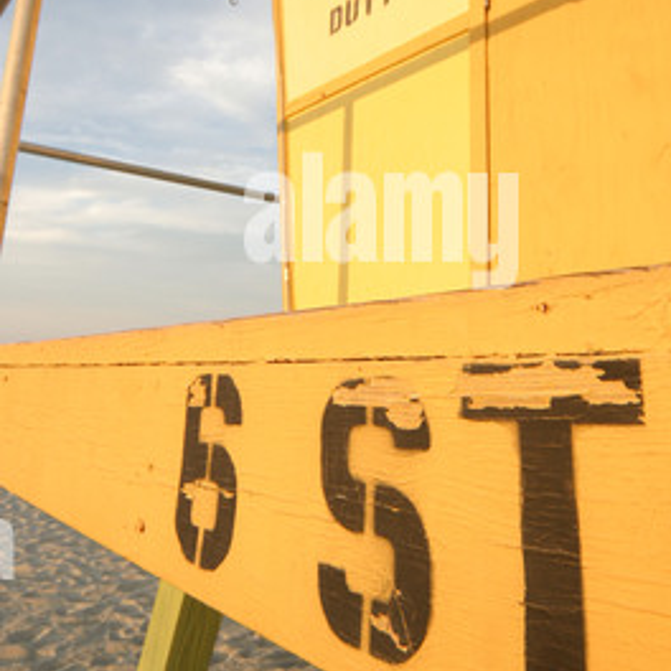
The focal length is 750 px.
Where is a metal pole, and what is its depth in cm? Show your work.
Location: (143, 171)
Endpoints: (19, 146), (275, 199)
Size in pixels = sqrt((275 - 19)^2 + (199 - 146)^2) = 261 px
Physical size: about 86.7 cm
Distance from the camera = focal length * physical size / size in pixels = 750 * 86.7 / 261 = 249.1 cm
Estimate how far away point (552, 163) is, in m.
1.631
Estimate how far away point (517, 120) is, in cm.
171.2
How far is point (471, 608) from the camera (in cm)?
64.9
